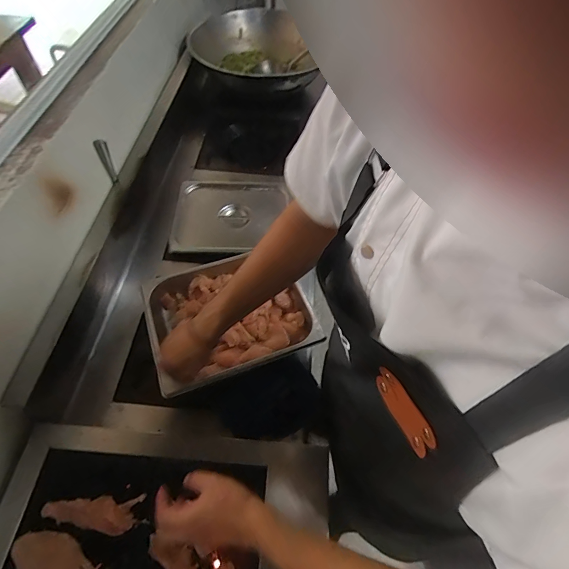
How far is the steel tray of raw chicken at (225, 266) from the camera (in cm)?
75.1
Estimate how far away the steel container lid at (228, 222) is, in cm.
95.4
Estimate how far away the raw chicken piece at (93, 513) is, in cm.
54.7
